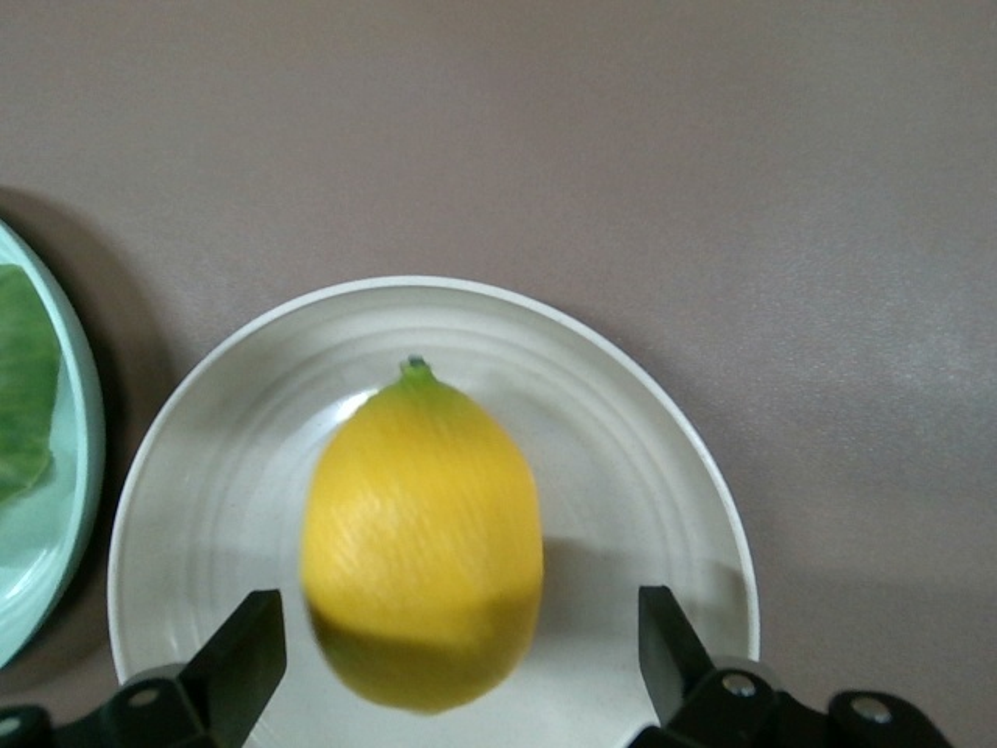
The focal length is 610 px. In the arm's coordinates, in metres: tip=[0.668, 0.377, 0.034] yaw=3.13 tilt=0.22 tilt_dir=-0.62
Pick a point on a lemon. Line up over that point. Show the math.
Lemon: pixel (424, 541)
Going straight down, the gripper lands at: (462, 595)
Gap right in the image ≈ 0.000 m
Gap up in the image ≈ 0.024 m
Image right, in the arm's axes = (cos(yaw), sin(yaw)) = (cos(3.13), sin(3.13)) = (-1.000, 0.012)
Image up, in the arm's axes = (-sin(yaw), cos(yaw)) = (-0.012, -1.000)
Move = gap right × image right + gap up × image up = 0.000 × (-1.000, 0.012) + 0.024 × (-0.012, -1.000) = (0.000, -0.024) m
New position = tip + move = (0.668, 0.377) + (0.000, -0.024) = (0.668, 0.353) m
Distance to move = √(0.000² + (-0.024)²) = 0.024 m
Already lined up (within 0.02 m)? 0.024 ≥ 0.02, so no
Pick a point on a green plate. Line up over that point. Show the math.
Green plate: pixel (47, 522)
Going straight down, the gripper lands at: (462, 595)
Gap right in the image ≈ -0.146 m
Gap up in the image ≈ 0.012 m
Image right, in the arm's axes = (cos(yaw), sin(yaw)) = (cos(3.13), sin(3.13)) = (-1.000, 0.012)
Image up, in the arm's axes = (-sin(yaw), cos(yaw)) = (-0.012, -1.000)
Move = gap right × image right + gap up × image up = -0.146 × (-1.000, 0.012) + 0.012 × (-0.012, -1.000) = (0.146, -0.014) m
New position = tip + move = (0.668, 0.377) + (0.146, -0.014) = (0.814, 0.363) m
Distance to move = √(0.146² + (-0.014)²) = 0.147 m
Already lined up (within 0.02 m)? 0.147 ≥ 0.02, so no
